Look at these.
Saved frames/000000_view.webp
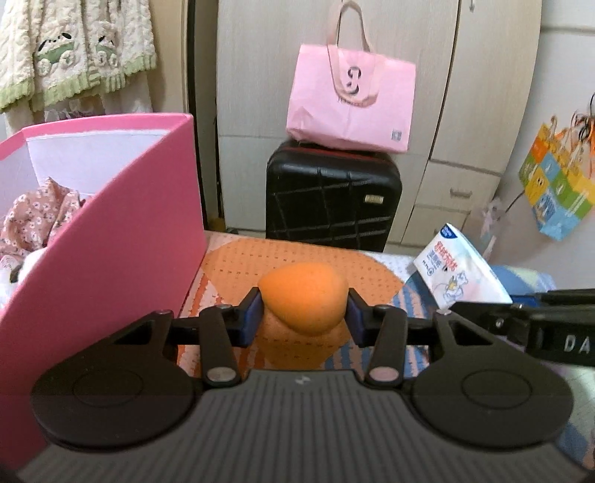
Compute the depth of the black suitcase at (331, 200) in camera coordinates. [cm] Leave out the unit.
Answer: 69.7
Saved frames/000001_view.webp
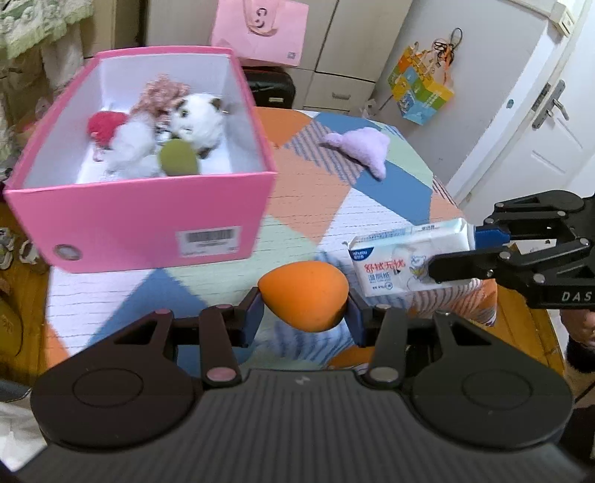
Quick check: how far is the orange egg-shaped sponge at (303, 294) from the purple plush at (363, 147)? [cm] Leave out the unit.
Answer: 31.9
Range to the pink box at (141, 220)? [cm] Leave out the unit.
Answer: 17.4
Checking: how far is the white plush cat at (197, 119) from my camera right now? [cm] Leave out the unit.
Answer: 28.4
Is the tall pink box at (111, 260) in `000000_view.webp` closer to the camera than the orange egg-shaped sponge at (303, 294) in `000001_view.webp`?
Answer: yes
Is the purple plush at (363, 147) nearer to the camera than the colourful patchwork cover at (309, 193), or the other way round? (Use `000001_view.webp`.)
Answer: colourful patchwork cover
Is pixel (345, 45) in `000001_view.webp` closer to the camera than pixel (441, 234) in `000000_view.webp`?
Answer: no
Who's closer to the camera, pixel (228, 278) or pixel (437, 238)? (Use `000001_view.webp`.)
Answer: pixel (437, 238)
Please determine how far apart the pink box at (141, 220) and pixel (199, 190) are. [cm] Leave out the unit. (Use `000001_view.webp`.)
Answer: 5.0
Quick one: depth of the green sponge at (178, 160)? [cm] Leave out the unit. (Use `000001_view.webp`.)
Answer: 28.2
